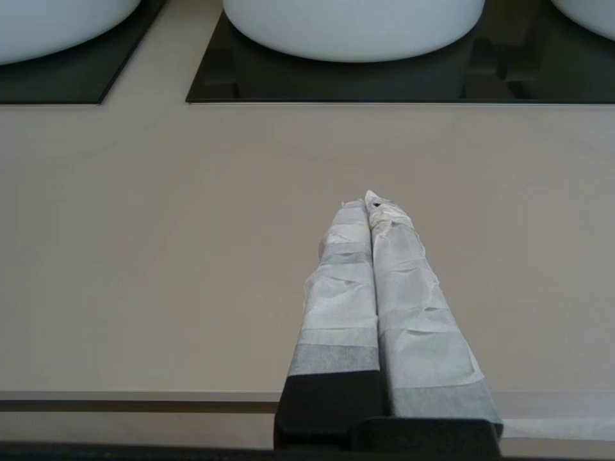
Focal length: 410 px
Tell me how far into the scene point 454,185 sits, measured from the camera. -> Estimated at 31.0 centimetres.
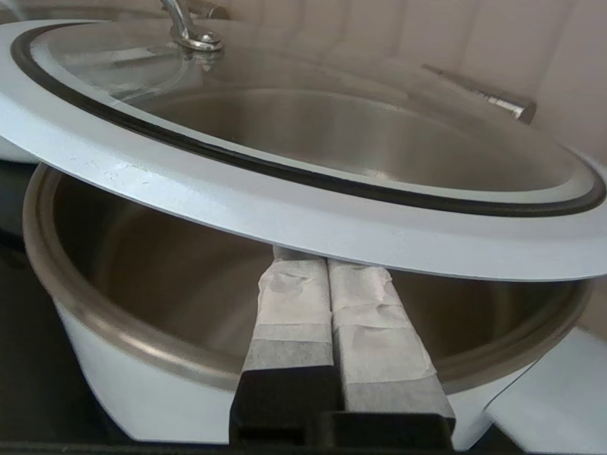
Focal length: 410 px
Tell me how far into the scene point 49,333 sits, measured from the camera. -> Estimated at 26.6 centimetres.
